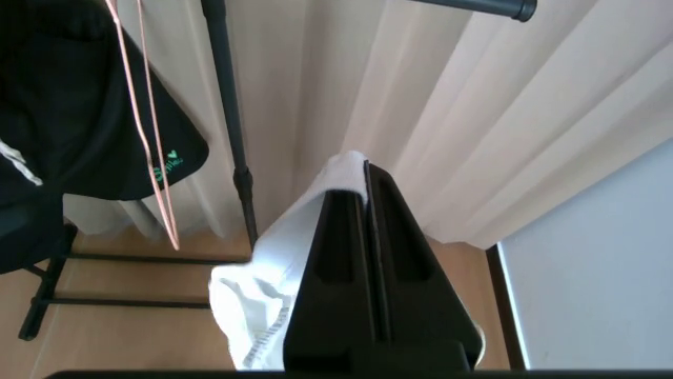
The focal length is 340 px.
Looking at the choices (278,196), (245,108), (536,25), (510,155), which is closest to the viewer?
(536,25)

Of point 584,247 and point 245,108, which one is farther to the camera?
point 584,247

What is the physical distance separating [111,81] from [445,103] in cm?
62.5

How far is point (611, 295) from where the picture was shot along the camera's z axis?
937 millimetres

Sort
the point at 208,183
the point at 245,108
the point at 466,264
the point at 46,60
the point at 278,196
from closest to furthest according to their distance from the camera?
the point at 46,60 < the point at 245,108 < the point at 208,183 < the point at 278,196 < the point at 466,264

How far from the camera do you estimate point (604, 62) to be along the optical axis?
629 mm

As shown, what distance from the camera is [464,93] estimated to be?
0.71 meters

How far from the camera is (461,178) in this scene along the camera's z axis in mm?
1024

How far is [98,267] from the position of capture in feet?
4.17

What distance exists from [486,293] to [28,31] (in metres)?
1.58

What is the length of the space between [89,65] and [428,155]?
75.2 centimetres

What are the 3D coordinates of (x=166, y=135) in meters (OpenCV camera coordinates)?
(-0.356, -0.116, 0.726)

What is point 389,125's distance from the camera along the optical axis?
0.83 meters

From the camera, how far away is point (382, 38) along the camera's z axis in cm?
59.0

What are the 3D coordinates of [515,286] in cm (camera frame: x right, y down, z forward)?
(71.0, 37.8, 133.6)

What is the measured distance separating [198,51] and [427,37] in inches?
17.61

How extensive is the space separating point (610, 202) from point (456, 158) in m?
0.46

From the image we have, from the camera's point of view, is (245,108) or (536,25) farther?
(245,108)

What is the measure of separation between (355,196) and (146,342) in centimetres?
135.4

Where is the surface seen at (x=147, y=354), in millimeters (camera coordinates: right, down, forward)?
(-635, 558, 1159)

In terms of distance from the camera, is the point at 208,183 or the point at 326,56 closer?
the point at 326,56

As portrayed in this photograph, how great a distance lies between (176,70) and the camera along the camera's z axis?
686 mm

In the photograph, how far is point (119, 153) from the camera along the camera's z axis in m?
0.68
